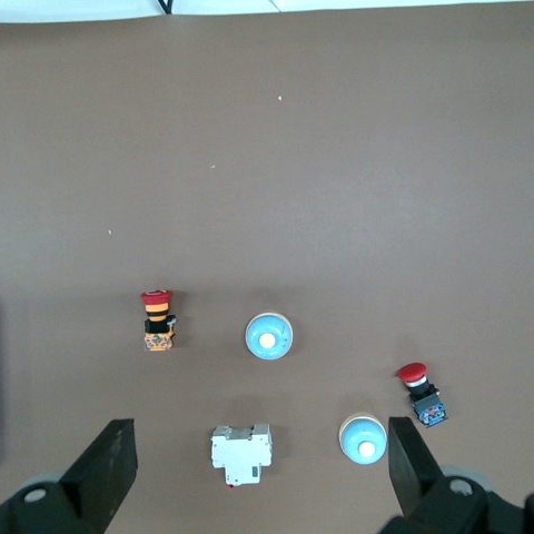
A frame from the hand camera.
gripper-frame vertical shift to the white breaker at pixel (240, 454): 9.0 inches down
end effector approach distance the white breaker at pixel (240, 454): 14.8 inches
